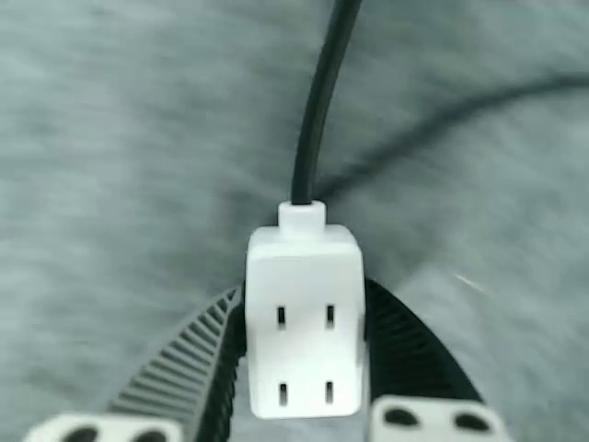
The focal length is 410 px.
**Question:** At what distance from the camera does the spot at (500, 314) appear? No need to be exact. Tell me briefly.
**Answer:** The estimated depth of the spot at (500, 314) from the camera is 0.13 m.

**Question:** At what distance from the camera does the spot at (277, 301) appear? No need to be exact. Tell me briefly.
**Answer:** The estimated depth of the spot at (277, 301) from the camera is 0.10 m.

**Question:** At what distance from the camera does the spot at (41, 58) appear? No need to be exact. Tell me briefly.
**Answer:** The estimated depth of the spot at (41, 58) from the camera is 0.09 m.

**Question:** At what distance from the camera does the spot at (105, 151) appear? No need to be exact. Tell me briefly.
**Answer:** The estimated depth of the spot at (105, 151) from the camera is 0.10 m.

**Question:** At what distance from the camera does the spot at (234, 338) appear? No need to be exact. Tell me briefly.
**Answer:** The estimated depth of the spot at (234, 338) from the camera is 0.10 m.

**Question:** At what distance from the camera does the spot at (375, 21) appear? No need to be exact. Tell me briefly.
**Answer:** The estimated depth of the spot at (375, 21) from the camera is 0.10 m.

